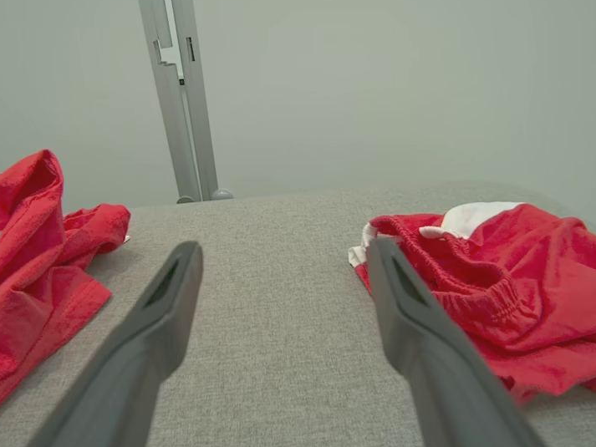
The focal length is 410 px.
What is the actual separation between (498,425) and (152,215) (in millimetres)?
402

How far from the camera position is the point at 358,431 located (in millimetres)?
211

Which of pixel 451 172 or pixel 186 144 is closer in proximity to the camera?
pixel 186 144

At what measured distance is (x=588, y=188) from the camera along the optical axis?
0.826m

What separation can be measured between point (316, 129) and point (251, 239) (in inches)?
15.79

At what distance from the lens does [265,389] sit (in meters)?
0.230

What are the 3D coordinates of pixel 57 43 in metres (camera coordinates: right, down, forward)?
(-0.368, -0.277, 0.597)

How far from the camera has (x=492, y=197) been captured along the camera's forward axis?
18.17 inches

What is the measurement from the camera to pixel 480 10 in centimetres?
65.0

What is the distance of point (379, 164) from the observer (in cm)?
76.2

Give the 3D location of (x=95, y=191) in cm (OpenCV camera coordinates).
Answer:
(-36.6, -5.7, 72.0)

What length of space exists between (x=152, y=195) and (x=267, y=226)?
426 mm

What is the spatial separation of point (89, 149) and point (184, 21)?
268mm

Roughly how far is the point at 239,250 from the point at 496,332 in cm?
20.0

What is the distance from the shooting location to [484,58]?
2.252 feet

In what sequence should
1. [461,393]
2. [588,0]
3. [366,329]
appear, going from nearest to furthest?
[461,393], [366,329], [588,0]

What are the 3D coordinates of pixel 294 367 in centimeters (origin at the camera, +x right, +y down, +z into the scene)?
(-0.2, 8.5, 24.3)

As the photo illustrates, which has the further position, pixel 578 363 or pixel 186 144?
pixel 186 144

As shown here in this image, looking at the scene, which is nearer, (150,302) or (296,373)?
(150,302)

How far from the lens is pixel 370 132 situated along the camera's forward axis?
73.1cm

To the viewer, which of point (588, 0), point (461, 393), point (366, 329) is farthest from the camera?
point (588, 0)

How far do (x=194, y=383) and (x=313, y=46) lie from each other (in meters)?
0.568

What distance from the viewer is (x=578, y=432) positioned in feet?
0.698
